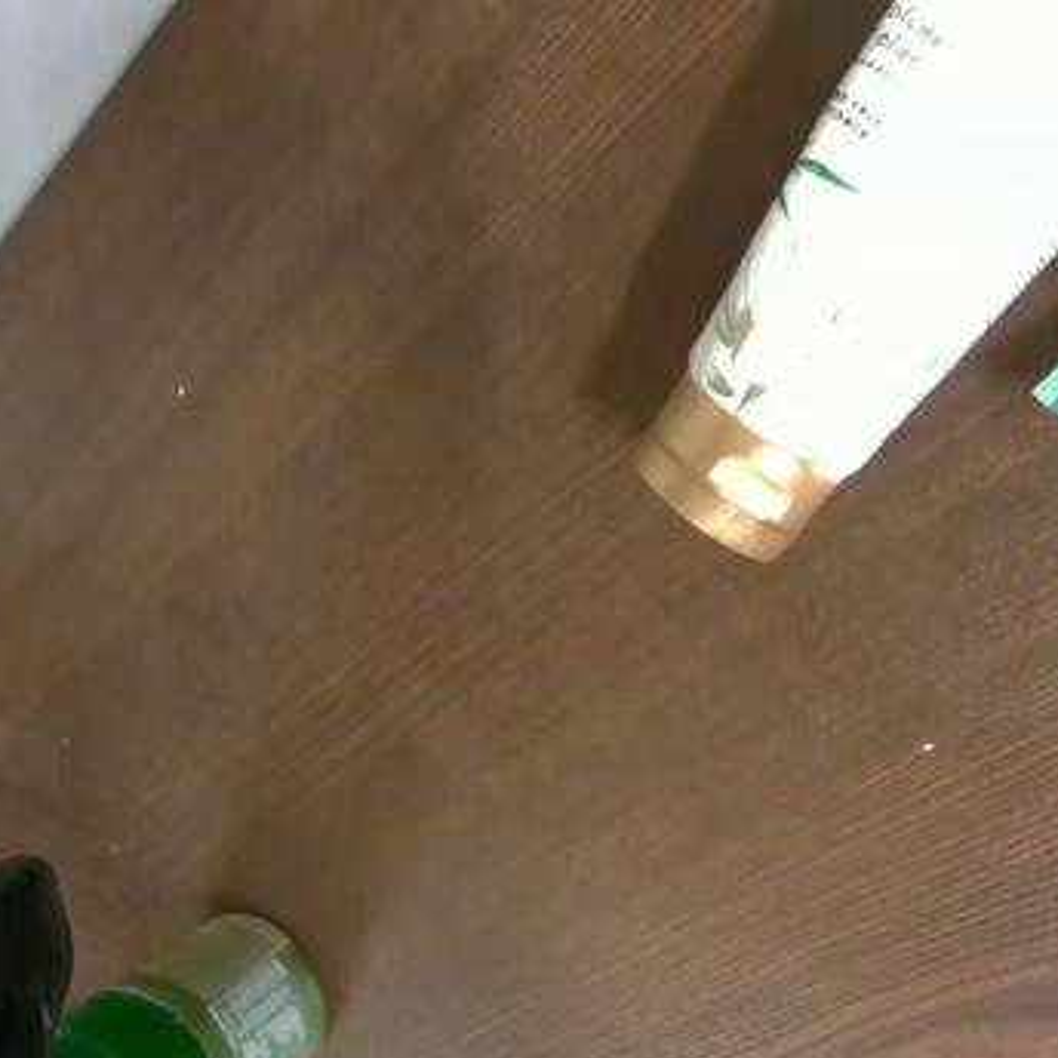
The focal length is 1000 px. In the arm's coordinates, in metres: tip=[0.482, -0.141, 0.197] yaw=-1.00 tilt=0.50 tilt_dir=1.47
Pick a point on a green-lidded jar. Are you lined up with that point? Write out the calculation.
Green-lidded jar: at (201, 1031)
Where the gripper would land: (845, 595)
Gap right in the picture ≈ -0.188 m
Gap up in the picture ≈ -0.149 m
Picture right, in the arm's axes = (cos(yaw), sin(yaw)) = (cos(-1.00), sin(-1.00)) = (0.540, -0.841)
Picture up, in the arm's axes = (-sin(yaw), cos(yaw)) = (0.841, 0.540)
Move = gap right · picture right + gap up · picture up = -0.188 · (0.540, -0.841) + (-0.149) · (0.841, 0.540) = (-0.227, 0.078) m
Goal = tip + move = (0.482, -0.141) + (-0.227, 0.078) = (0.255, -0.063) m
Distance to move = √((-0.227)² + 0.078²) = 0.240 m
Lined up (within 0.02 m)? 0.240 ≥ 0.02, so no
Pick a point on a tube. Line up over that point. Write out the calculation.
Tube: at (1007, 96)
Where the gripper would land: (845, 595)
Gap right in the picture ≈ 0.034 m
Gap up in the picture ≈ 0.116 m
Picture right, in the arm's axes = (cos(yaw), sin(yaw)) = (cos(-1.00), sin(-1.00)) = (0.540, -0.841)
Picture up, in the arm's axes = (-sin(yaw), cos(yaw)) = (0.841, 0.540)
Move = gap right · picture right + gap up · picture up = 0.034 · (0.540, -0.841) + 0.116 · (0.841, 0.540) = (0.116, 0.034) m
Goal = tip + move = (0.482, -0.141) + (0.116, 0.034) = (0.598, -0.107) m
Distance to move = √(0.116² + 0.034²) = 0.121 m
Lined up to begin with (within 0.02 m)? 0.121 ≥ 0.02, so no
